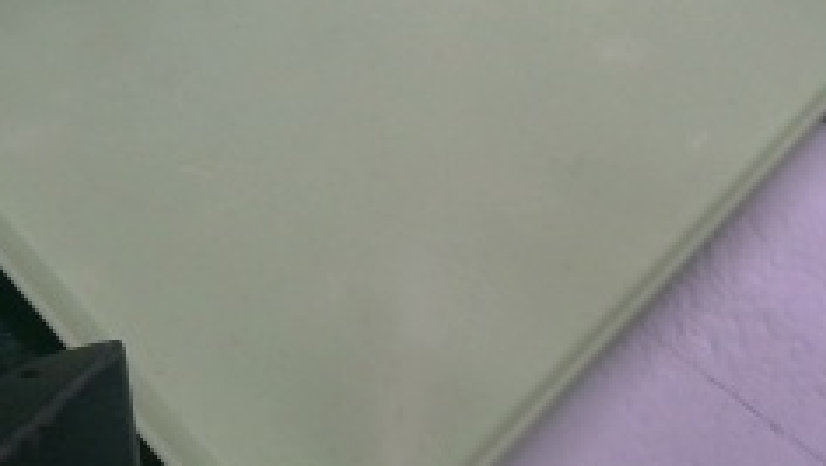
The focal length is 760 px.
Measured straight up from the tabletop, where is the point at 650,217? 0 cm
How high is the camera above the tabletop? 18 cm
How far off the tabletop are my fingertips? 8 cm
